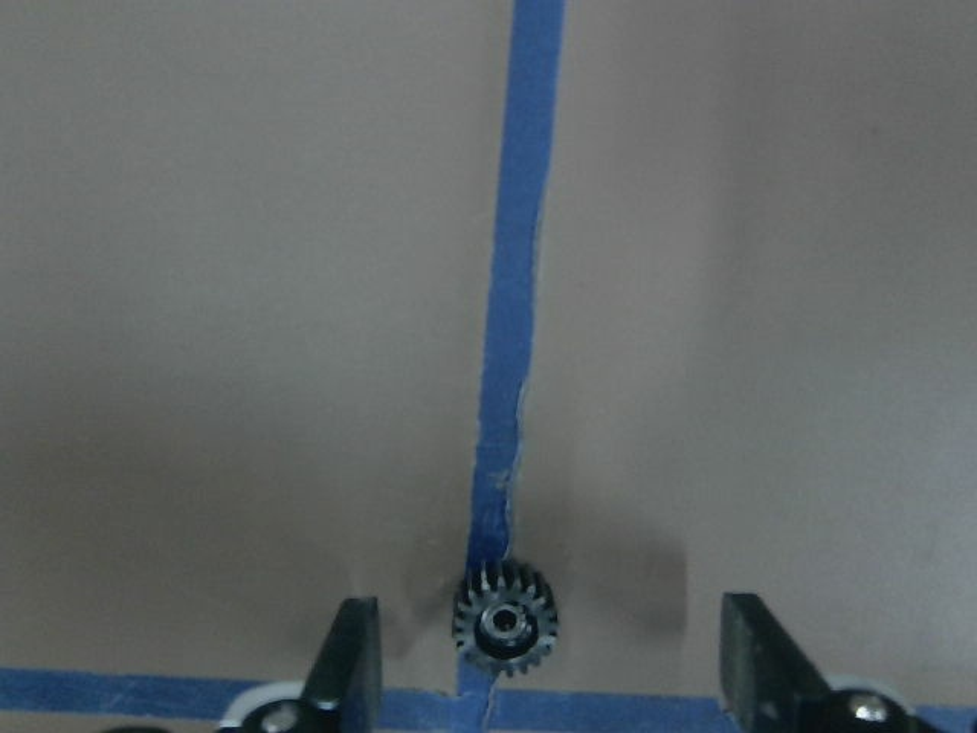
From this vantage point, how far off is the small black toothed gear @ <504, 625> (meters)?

The small black toothed gear @ <504, 625> sits about 0.149 m away.

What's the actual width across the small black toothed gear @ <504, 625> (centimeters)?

Around 2.2 cm, I'd say.

